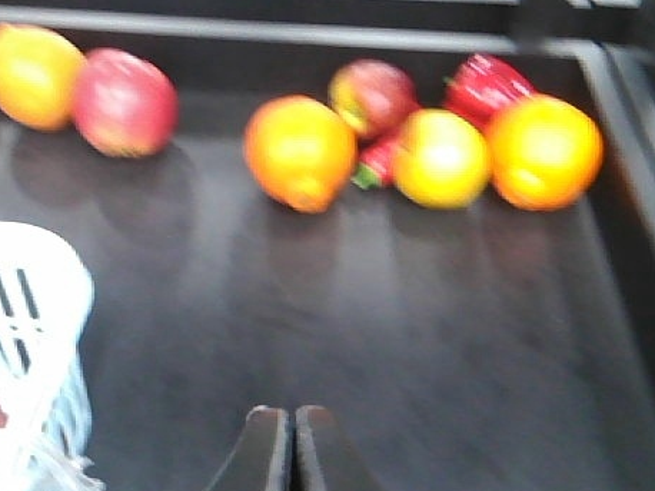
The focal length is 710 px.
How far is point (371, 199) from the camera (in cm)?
67.0
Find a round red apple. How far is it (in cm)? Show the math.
Pixel: (126, 102)
Opposite edges: (75, 97), (177, 111)
Size in the image = sqrt((177 - 75)**2 + (111 - 97)**2) = 103 px
Physical size ~ 9.3 cm
Distance from the camera = focal length * physical size / size in the image = 710 * 9.3 / 103 = 64.1 cm
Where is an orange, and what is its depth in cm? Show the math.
Pixel: (298, 148)
Opposite edges: (269, 193), (327, 106)
Size in the image = sqrt((327 - 269)**2 + (193 - 106)**2) = 105 px
Physical size ~ 9.1 cm
Distance from the camera = focal length * physical size / size in the image = 710 * 9.1 / 105 = 61.5 cm
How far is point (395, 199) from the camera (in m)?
0.671
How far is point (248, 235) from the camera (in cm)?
63.4
